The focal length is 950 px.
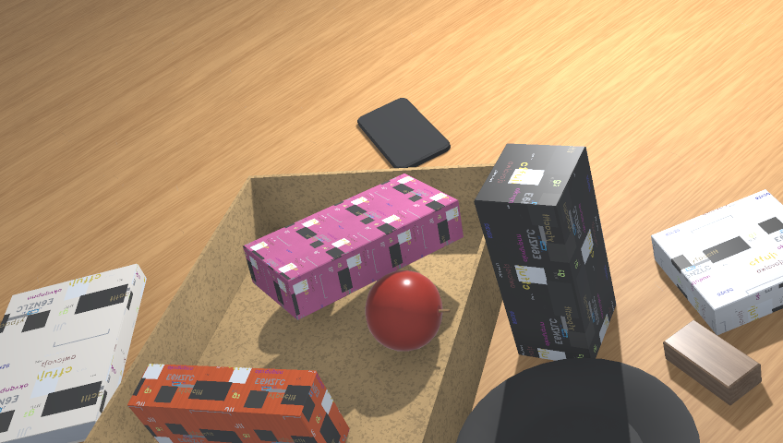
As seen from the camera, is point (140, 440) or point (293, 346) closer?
point (140, 440)

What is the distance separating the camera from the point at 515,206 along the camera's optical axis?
28.27 inches

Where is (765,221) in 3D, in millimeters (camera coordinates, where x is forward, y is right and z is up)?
(838, 331, 0)

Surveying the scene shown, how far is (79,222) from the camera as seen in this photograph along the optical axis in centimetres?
122.6

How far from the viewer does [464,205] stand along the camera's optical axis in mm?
985

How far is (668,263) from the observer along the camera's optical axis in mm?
845

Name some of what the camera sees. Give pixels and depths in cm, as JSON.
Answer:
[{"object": "box", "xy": [548, 249], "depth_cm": 73.4}]

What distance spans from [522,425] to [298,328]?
270 mm

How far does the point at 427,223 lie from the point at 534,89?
1.201 ft

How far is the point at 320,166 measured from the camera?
1.168 meters

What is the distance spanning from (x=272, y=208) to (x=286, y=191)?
3.5cm

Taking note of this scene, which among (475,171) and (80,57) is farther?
(80,57)

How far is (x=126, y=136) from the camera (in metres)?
1.376

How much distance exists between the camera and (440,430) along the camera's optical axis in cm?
73.7

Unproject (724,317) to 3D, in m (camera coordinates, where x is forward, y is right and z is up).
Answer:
(0.784, 0.275, -0.079)

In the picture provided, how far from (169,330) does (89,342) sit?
13.3 centimetres

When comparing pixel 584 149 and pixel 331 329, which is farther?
pixel 331 329

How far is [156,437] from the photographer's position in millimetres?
835
